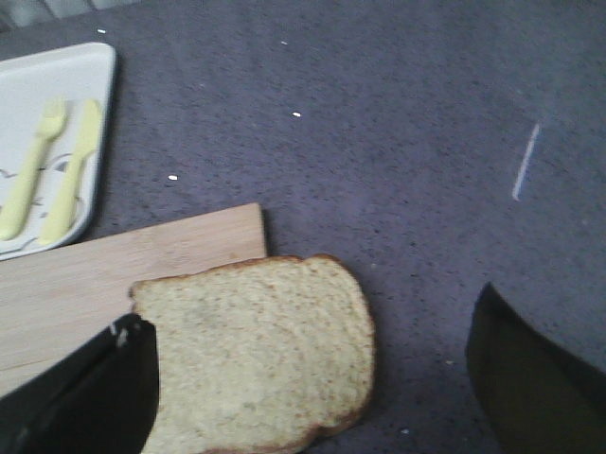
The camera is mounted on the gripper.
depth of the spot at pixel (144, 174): 41.6 cm
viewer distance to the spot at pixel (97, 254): 34.8 cm
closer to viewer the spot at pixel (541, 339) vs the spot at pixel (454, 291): the spot at pixel (541, 339)
